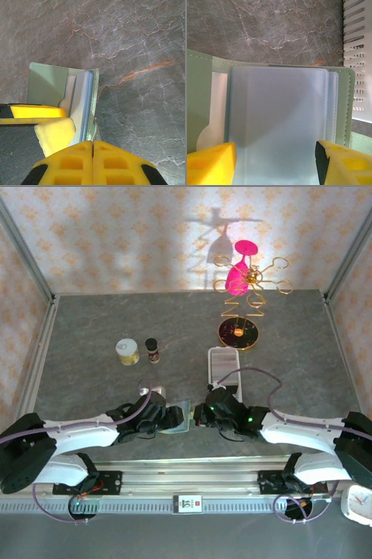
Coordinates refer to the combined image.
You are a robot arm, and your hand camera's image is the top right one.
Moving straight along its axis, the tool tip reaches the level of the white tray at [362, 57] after 3.7 inches.
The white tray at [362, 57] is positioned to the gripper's right.
